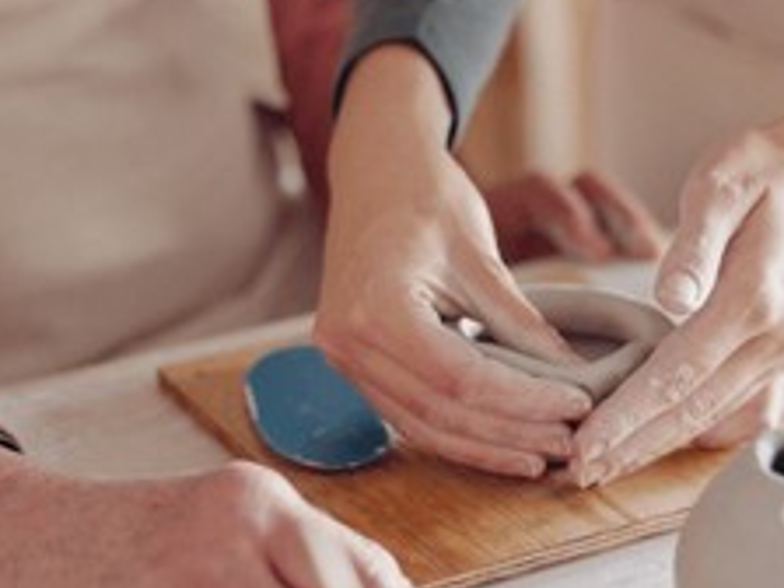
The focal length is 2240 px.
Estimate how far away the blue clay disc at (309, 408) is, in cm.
117.3
